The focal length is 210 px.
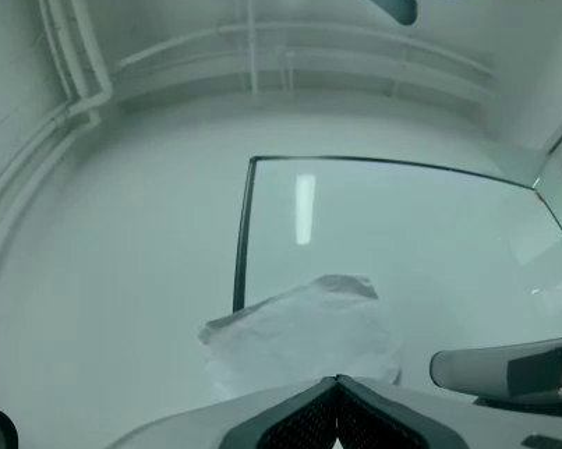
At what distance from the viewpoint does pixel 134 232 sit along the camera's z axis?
2.777 feet

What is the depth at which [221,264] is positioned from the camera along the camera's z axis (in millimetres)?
428

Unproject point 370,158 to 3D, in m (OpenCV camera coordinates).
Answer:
(0.259, -0.209, 0.602)

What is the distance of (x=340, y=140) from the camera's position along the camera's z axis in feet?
4.263

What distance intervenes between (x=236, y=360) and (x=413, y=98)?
105.94 inches

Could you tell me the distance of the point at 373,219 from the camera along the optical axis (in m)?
0.438

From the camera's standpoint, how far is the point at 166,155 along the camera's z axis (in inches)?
52.54

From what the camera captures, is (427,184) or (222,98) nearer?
(427,184)

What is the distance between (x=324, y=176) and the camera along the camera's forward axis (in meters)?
0.544

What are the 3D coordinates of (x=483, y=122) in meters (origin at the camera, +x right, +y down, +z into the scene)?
(2.086, -1.290, 1.630)

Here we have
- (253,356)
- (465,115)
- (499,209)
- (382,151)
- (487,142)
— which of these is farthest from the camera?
(465,115)

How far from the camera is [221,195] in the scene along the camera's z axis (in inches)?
36.12

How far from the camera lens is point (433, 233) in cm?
40.4

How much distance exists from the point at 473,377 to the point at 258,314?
0.980 feet

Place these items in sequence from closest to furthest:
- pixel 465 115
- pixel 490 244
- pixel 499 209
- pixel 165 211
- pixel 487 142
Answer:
1. pixel 490 244
2. pixel 499 209
3. pixel 165 211
4. pixel 487 142
5. pixel 465 115

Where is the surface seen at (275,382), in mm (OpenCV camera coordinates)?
(-18, 228, 255)

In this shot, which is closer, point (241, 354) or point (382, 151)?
point (241, 354)

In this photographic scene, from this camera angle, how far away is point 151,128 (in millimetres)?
1705

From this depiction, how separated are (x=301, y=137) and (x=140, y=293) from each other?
118.4cm

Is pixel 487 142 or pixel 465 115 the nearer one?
pixel 487 142

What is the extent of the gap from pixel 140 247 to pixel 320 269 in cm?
72.4

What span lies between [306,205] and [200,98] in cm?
220.5

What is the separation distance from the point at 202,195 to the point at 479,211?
1037mm
